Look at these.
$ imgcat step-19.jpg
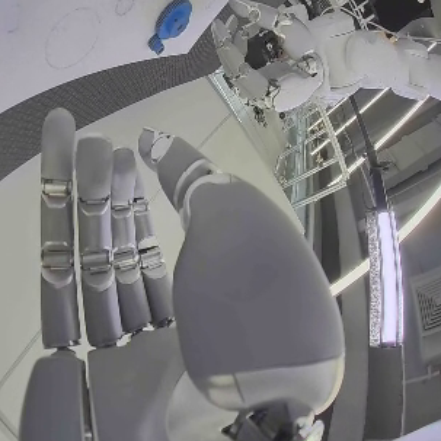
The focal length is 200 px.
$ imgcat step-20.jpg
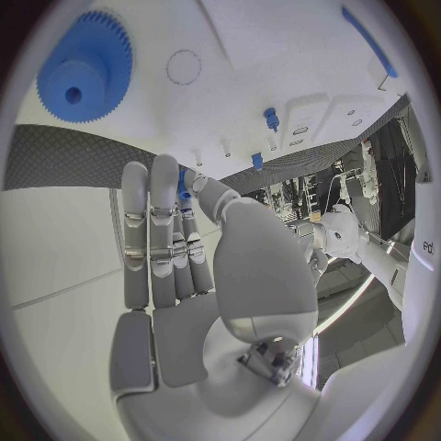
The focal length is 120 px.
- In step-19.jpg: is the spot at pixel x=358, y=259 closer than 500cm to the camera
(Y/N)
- Y
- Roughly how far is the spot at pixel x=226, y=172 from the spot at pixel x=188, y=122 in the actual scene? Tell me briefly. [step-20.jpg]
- Roughly 18.6cm.
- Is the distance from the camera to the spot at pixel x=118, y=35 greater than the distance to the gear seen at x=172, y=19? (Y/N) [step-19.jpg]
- N
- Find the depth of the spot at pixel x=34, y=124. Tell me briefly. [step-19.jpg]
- Looks like 16.4cm.
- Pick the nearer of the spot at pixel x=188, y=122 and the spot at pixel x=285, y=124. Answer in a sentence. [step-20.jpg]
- The spot at pixel x=188, y=122 sits closer.
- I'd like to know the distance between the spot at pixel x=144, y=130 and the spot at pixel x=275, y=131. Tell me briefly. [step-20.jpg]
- Somewhere around 14.3cm.
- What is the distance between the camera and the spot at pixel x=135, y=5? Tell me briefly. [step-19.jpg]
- Roughly 15.6cm from the viewpoint.
